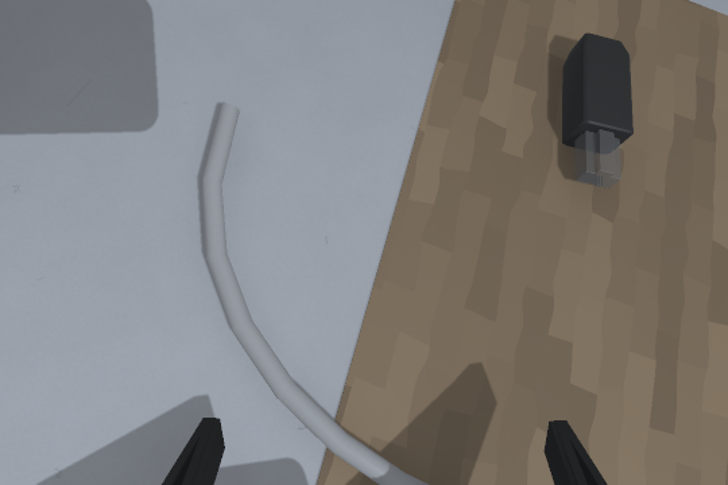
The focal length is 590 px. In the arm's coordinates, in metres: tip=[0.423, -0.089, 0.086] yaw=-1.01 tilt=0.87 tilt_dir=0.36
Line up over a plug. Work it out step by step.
Plug: at (596, 108)
Going straight down, the gripper lands at: (369, 437)
Gap right in the picture ≈ 0.068 m
Gap up in the picture ≈ 0.098 m
Picture right, in the arm's axes = (cos(yaw), sin(yaw)) = (cos(-1.01), sin(-1.01)) = (0.532, -0.847)
Picture up, in the arm's axes = (-sin(yaw), cos(yaw)) = (0.847, 0.532)
Move = gap right × picture right + gap up × picture up = 0.068 × (0.532, -0.847) + 0.098 × (0.847, 0.532) = (0.119, -0.005) m
Target = tip + move = (0.423, -0.089) + (0.119, -0.005) = (0.542, -0.094) m
Distance to move = √(0.119² + (-0.005)²) = 0.119 m
Lined up to begin with (within 0.02 m)? 0.119 ≥ 0.02, so no
